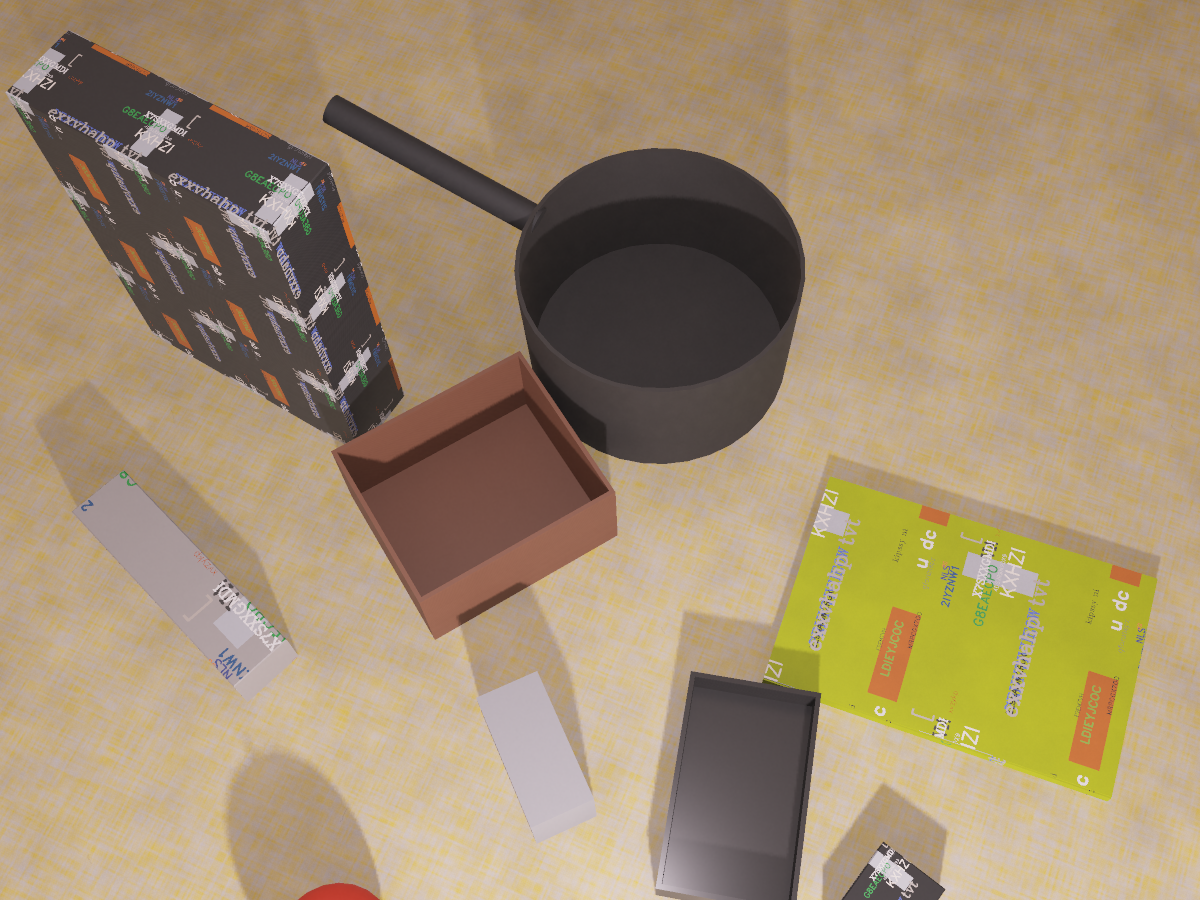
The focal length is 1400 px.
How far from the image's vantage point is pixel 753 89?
1.172 metres

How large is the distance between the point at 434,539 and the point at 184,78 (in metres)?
0.492

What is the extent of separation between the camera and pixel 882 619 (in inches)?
37.53

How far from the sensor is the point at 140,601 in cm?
98.6

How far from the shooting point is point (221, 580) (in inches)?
37.47

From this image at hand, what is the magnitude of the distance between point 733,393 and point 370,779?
0.353m

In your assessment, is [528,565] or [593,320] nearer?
[528,565]

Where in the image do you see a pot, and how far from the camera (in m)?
(639, 289), 1.083 m

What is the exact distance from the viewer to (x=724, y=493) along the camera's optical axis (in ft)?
3.309

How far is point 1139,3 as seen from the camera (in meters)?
1.201

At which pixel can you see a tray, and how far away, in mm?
[739,791], 911 mm

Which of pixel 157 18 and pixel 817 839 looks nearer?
pixel 817 839

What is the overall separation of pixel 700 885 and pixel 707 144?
58.9cm

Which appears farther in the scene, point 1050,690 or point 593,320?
point 593,320

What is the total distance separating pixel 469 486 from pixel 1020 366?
421mm

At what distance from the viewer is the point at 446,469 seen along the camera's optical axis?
1.021 meters

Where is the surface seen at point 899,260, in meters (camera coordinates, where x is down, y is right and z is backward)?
(-0.148, 0.234, -1.092)

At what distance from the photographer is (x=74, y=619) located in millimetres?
981

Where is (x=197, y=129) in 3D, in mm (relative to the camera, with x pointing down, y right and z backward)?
(-187, -235, -815)
